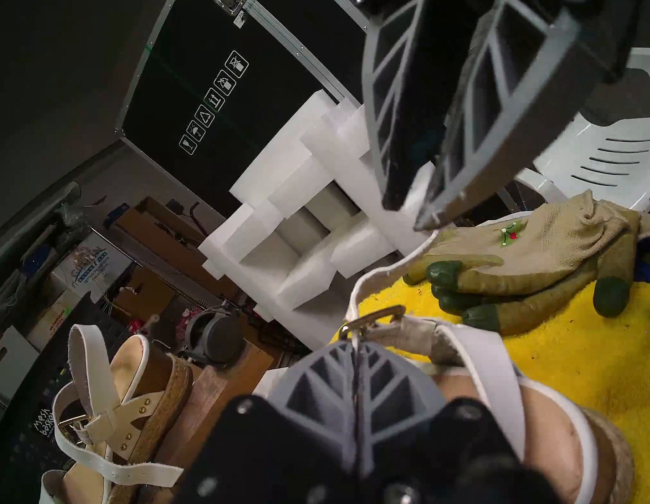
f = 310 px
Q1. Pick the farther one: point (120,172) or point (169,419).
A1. I think point (120,172).

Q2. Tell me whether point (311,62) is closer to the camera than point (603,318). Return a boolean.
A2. false

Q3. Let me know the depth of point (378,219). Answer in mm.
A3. Looks like 832 millimeters.

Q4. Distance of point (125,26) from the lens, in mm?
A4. Estimated at 2556 millimeters.

